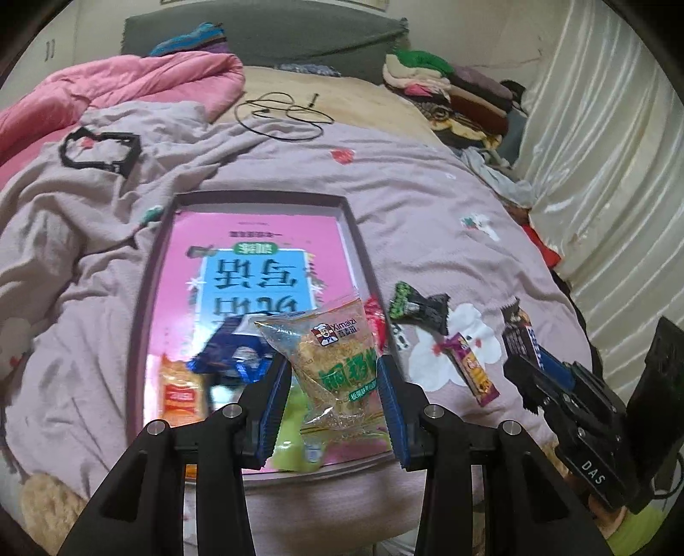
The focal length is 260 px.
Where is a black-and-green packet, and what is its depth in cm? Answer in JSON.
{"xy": [421, 306], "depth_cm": 26.0}
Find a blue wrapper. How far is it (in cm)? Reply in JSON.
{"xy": [232, 353], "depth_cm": 16.6}
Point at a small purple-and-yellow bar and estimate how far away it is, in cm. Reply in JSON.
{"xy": [473, 370], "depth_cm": 24.8}
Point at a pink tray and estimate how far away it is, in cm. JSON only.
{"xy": [256, 201], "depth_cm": 30.9}
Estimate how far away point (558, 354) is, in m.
0.307
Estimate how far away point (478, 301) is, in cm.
31.5
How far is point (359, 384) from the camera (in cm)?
11.4
